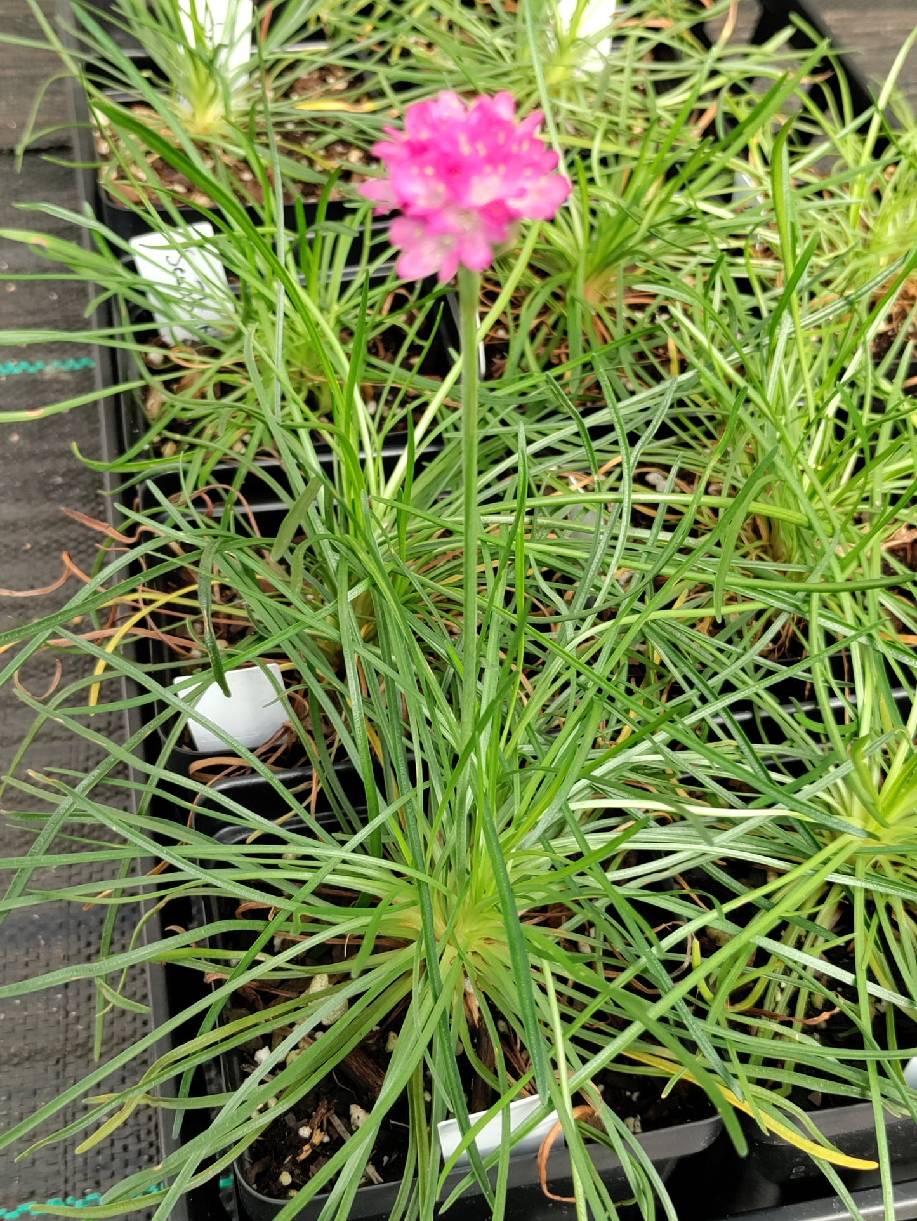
distance from pixel column 461, row 244 to the white plastic plant label at pixel column 496, row 1131:
182 mm
the white plastic plant label at pixel column 496, row 1131 camera depth:
291 mm
pixel column 254, row 516 depth (from camera):
397 mm
measured depth of the tall green stem at pixel column 470, row 495:
235 mm
range delta pixel column 67, row 919 minus pixel column 461, row 244:
196 mm
real distance the tall green stem at pixel column 470, row 495 to pixel column 254, row 516:
173 mm
depth to pixel column 462, row 252:
197 mm
distance pixel column 67, row 919 to pixel column 462, row 252:
261 mm
